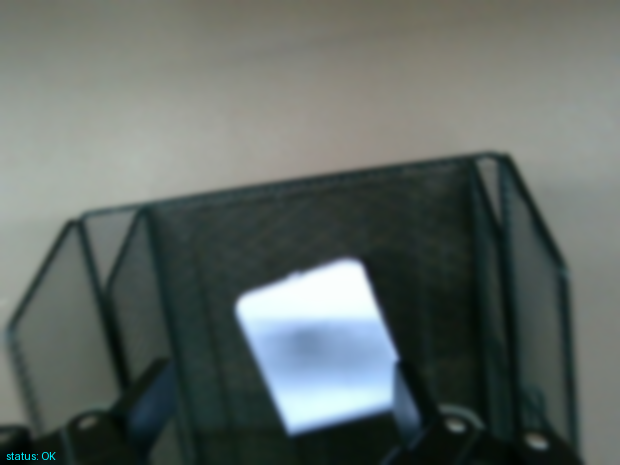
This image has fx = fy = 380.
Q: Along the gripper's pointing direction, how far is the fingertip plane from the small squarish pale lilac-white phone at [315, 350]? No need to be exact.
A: About 6 centimeters.
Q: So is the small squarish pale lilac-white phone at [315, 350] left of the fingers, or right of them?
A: Right.
